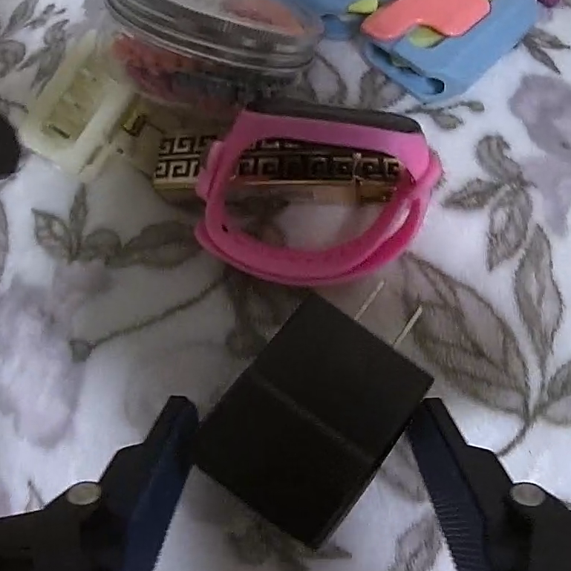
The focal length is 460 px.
### If you rotated the image a half turn, which side of the black plug adapter would the gold patterned clip be on, right or left?
right

### Cutting a strip off one side of this photo to lose the metal lid but keep the black plug adapter, which side should I cut, right or left?
left

### A point one quarter of the way from the pink wristband toward the metal lid lies on which side of the pink wristband, left or right?
left

### If the gold patterned clip were pushed directly away from the centre of the photo, which way would it move in the image, left or right?
left

